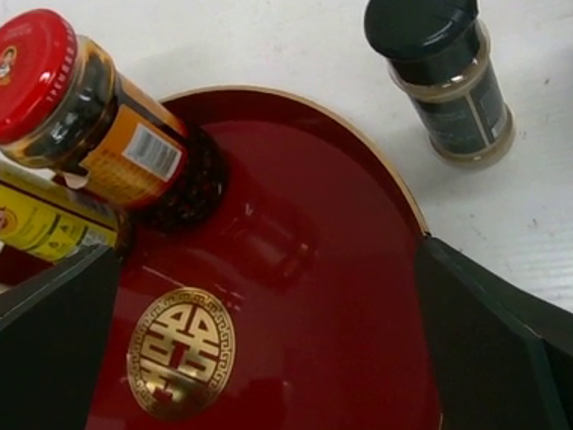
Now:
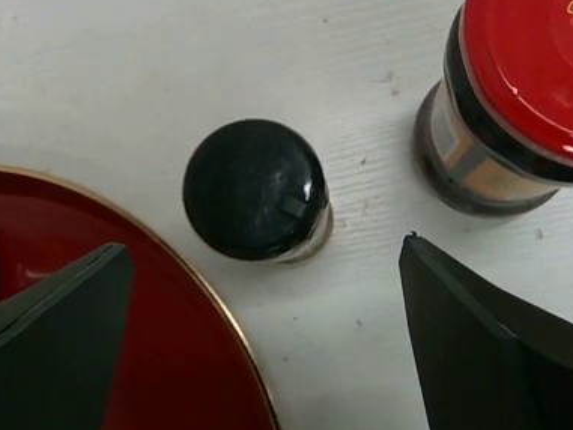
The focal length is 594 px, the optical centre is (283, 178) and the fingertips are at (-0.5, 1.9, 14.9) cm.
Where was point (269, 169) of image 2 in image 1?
out of view
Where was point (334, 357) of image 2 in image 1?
[505, 248]
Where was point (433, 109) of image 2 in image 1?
out of view
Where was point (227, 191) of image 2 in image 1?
[396, 8]
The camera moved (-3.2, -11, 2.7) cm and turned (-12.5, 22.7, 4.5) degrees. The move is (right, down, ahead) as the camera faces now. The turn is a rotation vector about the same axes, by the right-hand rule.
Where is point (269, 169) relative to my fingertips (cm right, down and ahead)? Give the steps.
Same point in image 1: out of view, so can't triangulate
Estimated depth ≈ 16.8 cm
Right of the camera = (x - centre x) * depth / focal length = (269 - 283) * 16.8 / 594 = -0.4 cm
Down from the camera = (y - centre y) * depth / focal length = (169 - 178) * 16.8 / 594 = -0.3 cm
Offset = (right, down, depth) - fingertips = (-0.4, -0.3, 16.8) - (-0.5, 1.9, 14.9) = (0.1, -2.2, 1.9) cm
Between the fingers? no
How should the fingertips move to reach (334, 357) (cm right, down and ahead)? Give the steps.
Same point in image 1: (505, 248)
Lens distortion: small
Without the rotation = (505, 248) rotated by (12.5, -22.7, -4.5) degrees = (259, 108)
Parallax in y = 108 - 357 = -249 px
Pixels from centre = 108 - 178 = -70 px
Depth = (focal length * move down - pixels from centre * move ahead) / parallax = (594 * (-11) - (-70) * 2.7) / (-249) = (-6534 - (-189)) / (-249) = -6345 / (-249) = 25.5 cm
Right of the camera = (x - centre x) * depth / focal length = (334 - 283) * 25.5 / 594 = 2.2 cm
Down from the camera = (y - centre y) * depth / focal length = (357 - 178) * 25.5 / 594 = 7.7 cm
Offset = (right, down, depth) - fingertips = (2.2, 7.7, 25.5) - (-0.5, 1.9, 14.9) = (2.7, 5.8, 10.6) cm
Between the fingers? no
